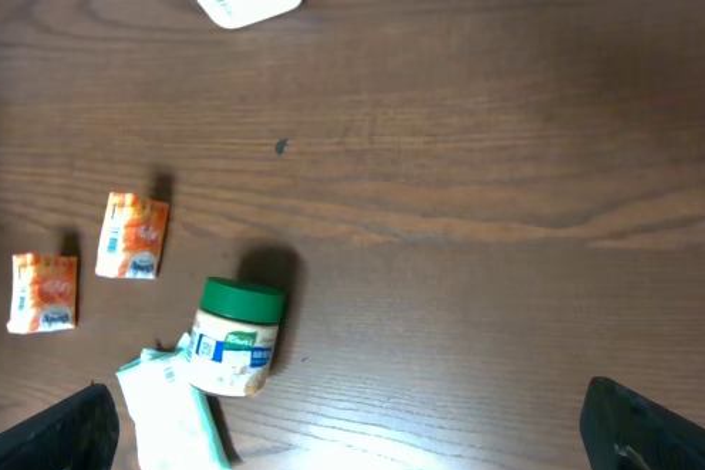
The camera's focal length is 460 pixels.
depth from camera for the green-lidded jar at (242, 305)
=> Depth: 13.8 in.
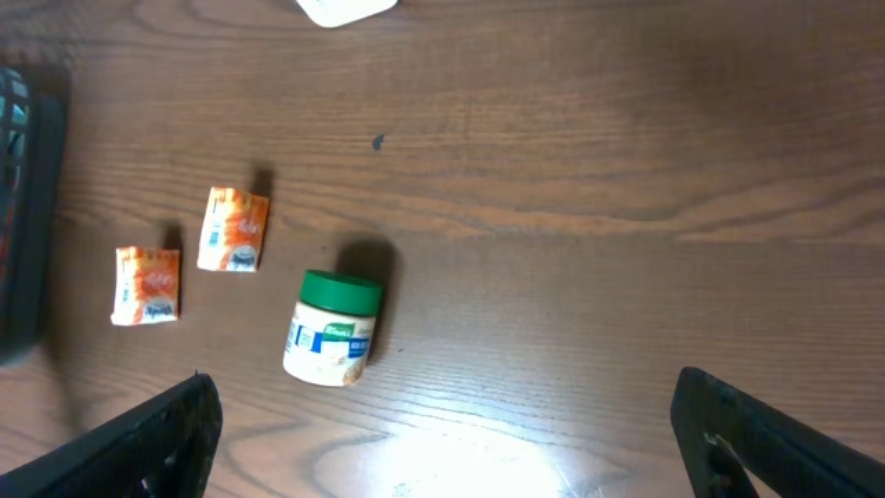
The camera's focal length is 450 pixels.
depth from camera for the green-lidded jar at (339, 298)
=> Depth: 13.7 in.
